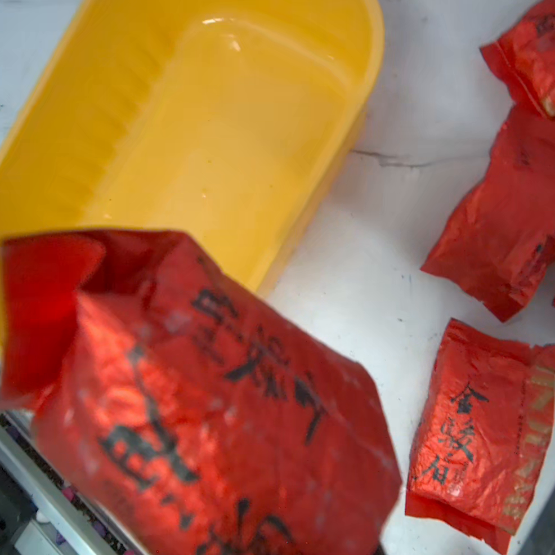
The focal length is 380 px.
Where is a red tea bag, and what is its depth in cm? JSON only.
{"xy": [480, 446], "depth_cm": 18.1}
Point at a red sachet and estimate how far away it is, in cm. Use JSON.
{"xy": [518, 218], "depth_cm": 18.4}
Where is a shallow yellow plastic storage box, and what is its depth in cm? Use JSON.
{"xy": [187, 122], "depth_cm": 25.6}
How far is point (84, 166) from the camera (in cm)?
24.7
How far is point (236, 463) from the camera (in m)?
0.05
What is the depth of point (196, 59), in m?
0.26
